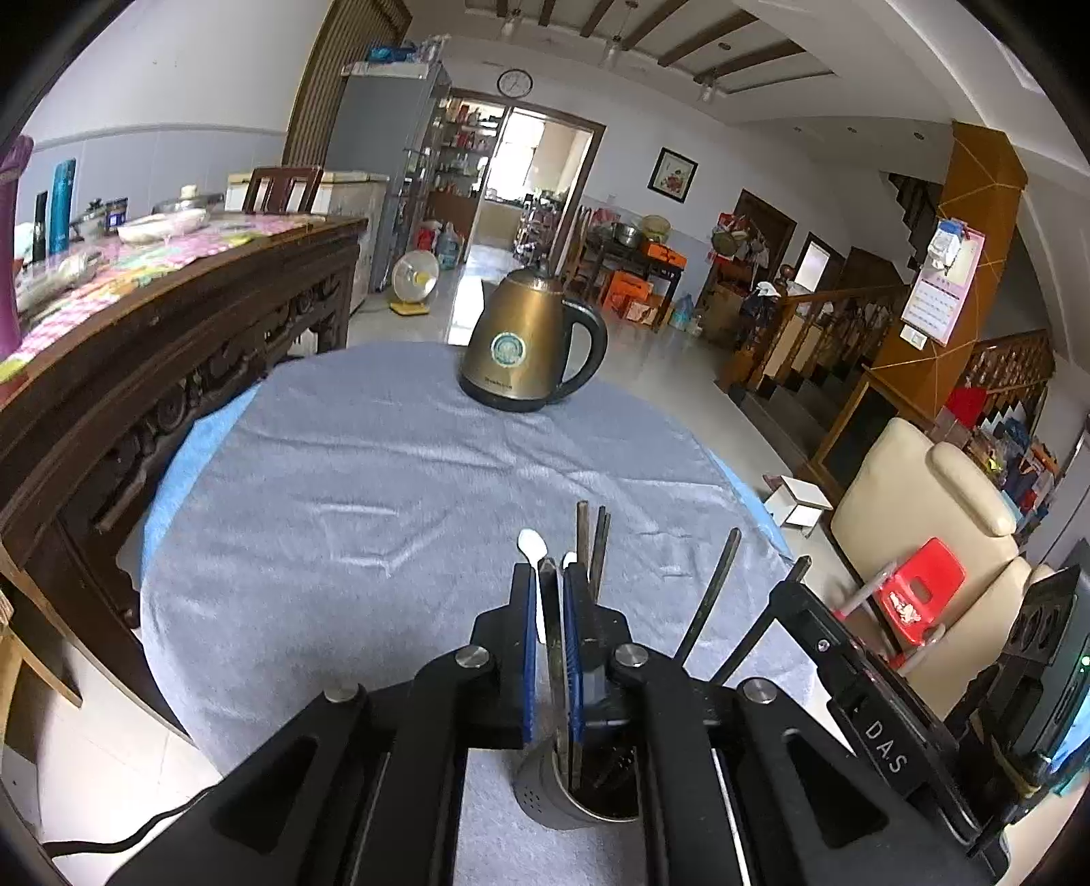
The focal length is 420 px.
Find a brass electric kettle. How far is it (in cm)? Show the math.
Pixel: (520, 343)
Opposite edges: (509, 410), (562, 288)
Size in pixels = sqrt((562 - 509)^2 + (410 - 288)^2) = 133 px
Real size ≈ 20.5 cm
Distance from the camera = focal length * real size / size in pixels = 420 * 20.5 / 133 = 64.7 cm
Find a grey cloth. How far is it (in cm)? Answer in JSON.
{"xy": [346, 533], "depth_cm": 37.6}
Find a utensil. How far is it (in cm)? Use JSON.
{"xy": [531, 546], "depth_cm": 43.4}
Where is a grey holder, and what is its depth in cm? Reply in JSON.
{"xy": [543, 798], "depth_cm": 19.5}
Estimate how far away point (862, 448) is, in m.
1.861
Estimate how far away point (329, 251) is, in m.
0.687
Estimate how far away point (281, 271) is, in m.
0.516
